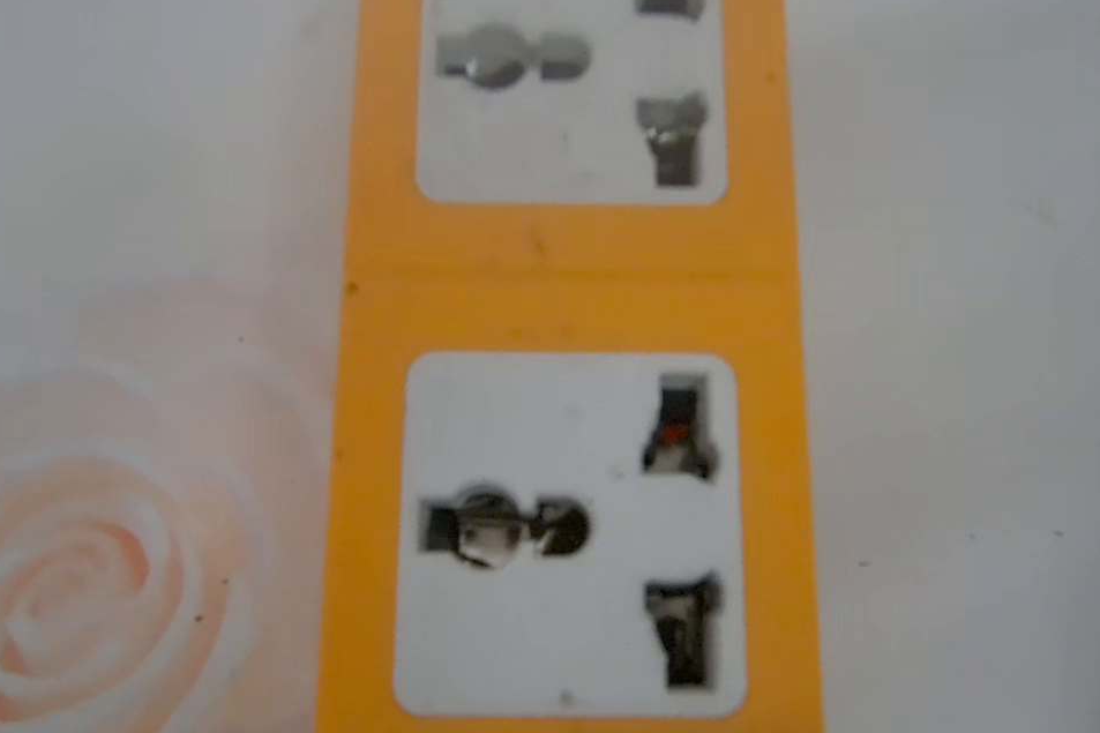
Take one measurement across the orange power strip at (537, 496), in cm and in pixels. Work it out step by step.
Actual size ~ 4.6 cm
Opposite edges: (333, 496), (810, 496)
Size in the image = 810 - 333 = 477 px
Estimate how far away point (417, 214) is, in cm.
8.2
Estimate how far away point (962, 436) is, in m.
0.118
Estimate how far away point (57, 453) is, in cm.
10.5
